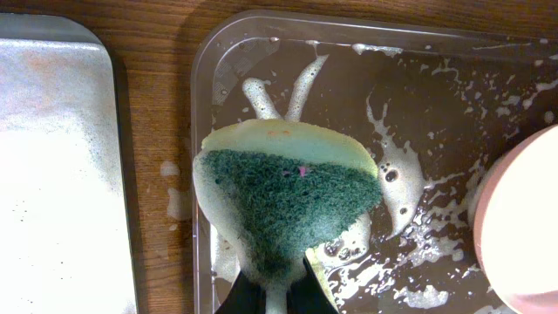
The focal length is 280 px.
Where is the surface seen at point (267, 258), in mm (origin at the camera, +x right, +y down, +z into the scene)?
(-3, 27, 76)

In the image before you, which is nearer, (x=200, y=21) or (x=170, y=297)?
(x=200, y=21)

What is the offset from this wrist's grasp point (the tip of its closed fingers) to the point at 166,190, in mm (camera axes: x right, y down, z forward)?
(-84, -9, 118)

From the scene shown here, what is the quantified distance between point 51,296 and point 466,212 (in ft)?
1.165

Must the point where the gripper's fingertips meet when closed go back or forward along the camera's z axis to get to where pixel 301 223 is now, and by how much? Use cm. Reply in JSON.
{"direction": "back", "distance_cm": 1.9}

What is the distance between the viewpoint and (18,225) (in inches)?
7.80

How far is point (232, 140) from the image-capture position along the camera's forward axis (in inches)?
3.14

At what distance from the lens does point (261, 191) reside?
0.245ft

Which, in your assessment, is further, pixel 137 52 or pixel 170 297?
pixel 170 297

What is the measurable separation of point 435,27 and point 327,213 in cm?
21.4

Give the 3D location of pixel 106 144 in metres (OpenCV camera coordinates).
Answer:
(-0.121, -0.009, 0.196)

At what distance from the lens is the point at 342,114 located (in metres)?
0.220

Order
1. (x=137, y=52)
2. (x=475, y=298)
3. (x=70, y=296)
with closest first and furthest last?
(x=137, y=52), (x=70, y=296), (x=475, y=298)

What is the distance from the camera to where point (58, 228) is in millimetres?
203

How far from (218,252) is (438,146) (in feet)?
0.672

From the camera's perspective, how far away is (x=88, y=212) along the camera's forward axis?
0.669 ft

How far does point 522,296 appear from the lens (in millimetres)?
270

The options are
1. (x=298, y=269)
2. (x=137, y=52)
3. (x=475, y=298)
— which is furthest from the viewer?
(x=475, y=298)

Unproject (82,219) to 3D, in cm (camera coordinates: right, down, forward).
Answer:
(-14.4, 4.5, 20.4)

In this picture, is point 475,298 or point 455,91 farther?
point 475,298

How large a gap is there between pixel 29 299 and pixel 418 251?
32.2cm

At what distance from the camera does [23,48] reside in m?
0.175

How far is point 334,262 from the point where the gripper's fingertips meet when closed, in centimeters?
17.3

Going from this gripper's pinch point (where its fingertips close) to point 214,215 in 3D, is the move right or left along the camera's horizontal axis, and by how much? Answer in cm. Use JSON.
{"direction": "left", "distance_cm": 1.8}

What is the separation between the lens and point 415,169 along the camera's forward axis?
0.794 ft

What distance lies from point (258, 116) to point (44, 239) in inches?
7.07

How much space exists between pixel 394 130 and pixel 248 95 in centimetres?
12.2
